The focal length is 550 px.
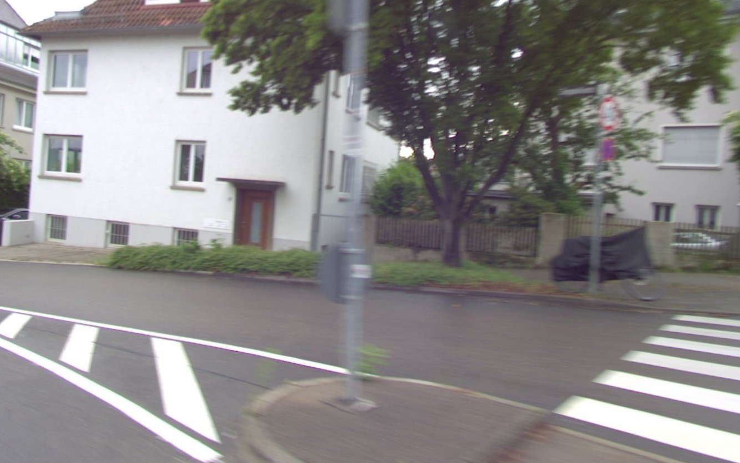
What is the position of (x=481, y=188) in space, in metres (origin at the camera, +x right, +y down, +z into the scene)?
(2.29, -0.86, 11.71)

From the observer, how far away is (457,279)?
36.0ft

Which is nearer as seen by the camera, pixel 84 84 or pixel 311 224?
pixel 311 224

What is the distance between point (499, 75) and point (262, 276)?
652cm

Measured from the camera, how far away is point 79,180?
739 inches

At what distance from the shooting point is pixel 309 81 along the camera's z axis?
1082cm

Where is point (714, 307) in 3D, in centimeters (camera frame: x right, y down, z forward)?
(521, 110, 912)

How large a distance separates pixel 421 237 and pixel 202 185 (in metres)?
7.18

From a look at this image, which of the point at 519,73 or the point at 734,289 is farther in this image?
the point at 734,289

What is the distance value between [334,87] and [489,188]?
8.05 metres

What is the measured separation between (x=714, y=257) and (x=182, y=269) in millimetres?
13518

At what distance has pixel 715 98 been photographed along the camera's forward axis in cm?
1155

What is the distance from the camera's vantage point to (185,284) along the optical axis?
36.5ft

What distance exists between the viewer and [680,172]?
2160cm

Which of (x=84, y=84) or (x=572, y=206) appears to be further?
(x=84, y=84)

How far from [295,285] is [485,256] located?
6.10 m

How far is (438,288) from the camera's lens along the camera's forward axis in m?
10.7

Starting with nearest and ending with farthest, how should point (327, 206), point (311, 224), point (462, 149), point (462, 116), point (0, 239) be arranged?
point (462, 116), point (462, 149), point (311, 224), point (327, 206), point (0, 239)

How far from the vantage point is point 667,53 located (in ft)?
38.0

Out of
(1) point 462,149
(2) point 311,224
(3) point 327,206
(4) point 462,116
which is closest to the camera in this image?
(4) point 462,116

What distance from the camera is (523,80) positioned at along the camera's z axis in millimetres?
11437

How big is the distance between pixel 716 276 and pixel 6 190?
2467 centimetres

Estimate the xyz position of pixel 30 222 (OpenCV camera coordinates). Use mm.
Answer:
(-12358, -291, 19169)
